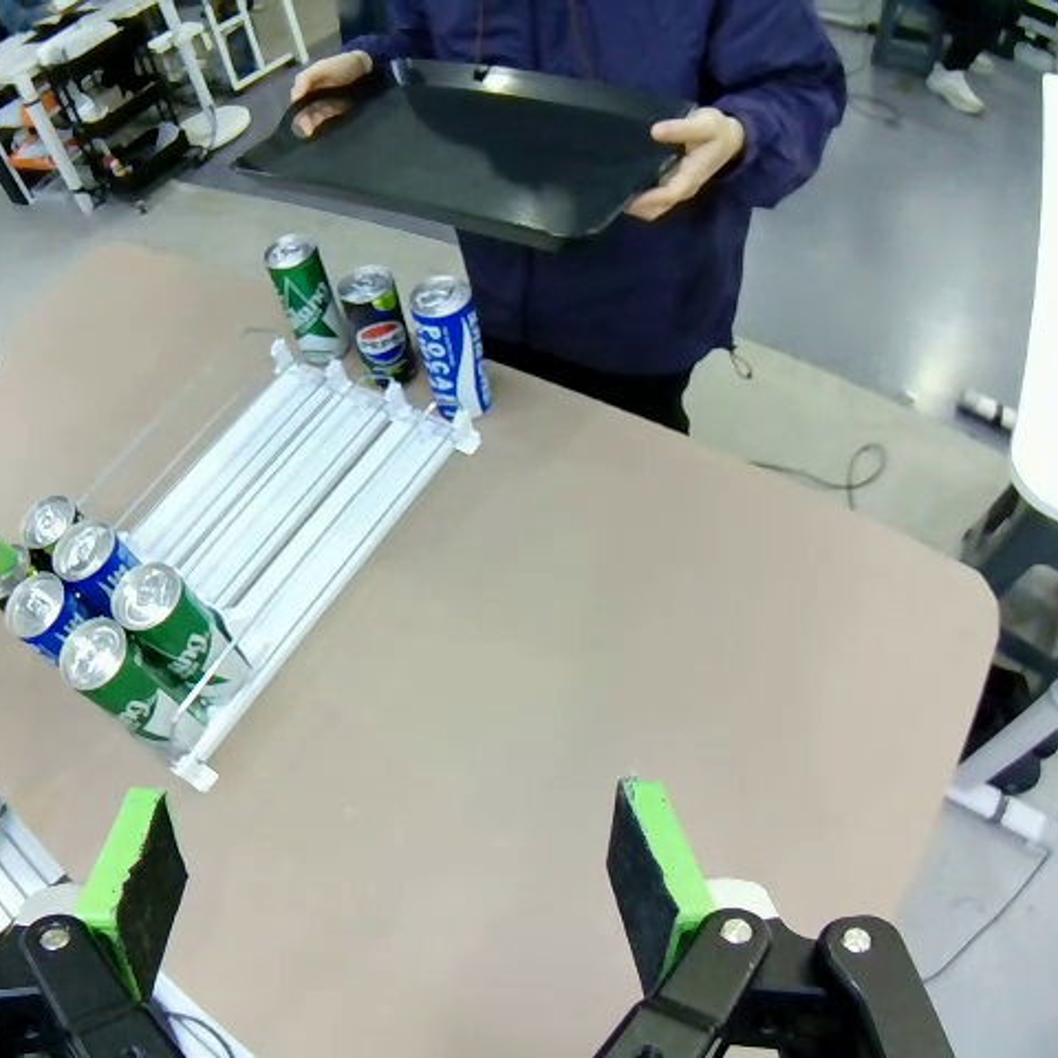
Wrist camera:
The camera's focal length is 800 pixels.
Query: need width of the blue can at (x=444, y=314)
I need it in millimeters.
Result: 52 millimeters
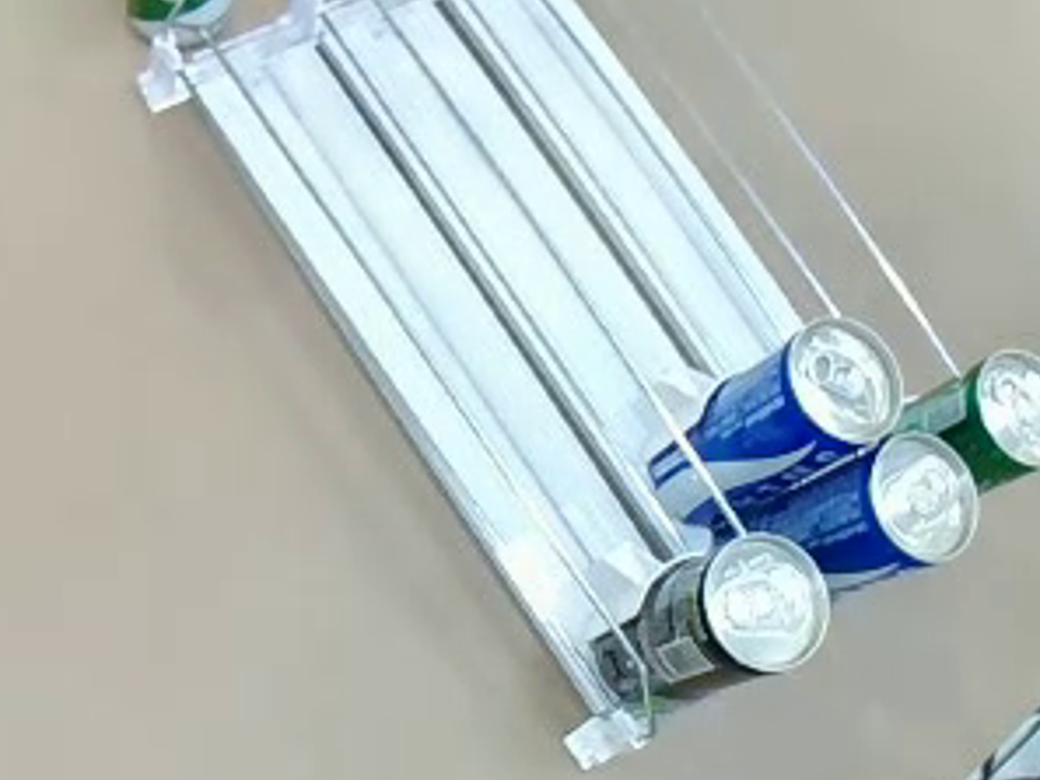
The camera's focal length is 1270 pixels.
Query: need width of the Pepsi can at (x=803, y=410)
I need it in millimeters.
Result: 47 millimeters
